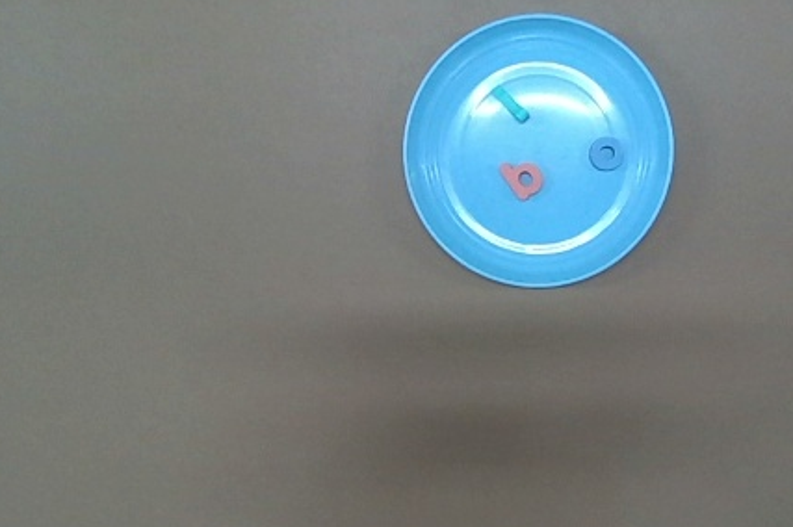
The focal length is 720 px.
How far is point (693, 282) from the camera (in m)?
0.564
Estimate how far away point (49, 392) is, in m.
0.594
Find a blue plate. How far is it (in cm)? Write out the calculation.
Location: (539, 130)
Opposite edges: (539, 15), (539, 286)
Span in the image = 286 − 15 = 271 px
True span ≈ 19.7 cm
Distance from the camera = focal length × true span ÷ span in the image = 720 × 19.7 ÷ 271 = 52.3 cm
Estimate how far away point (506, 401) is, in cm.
58.4
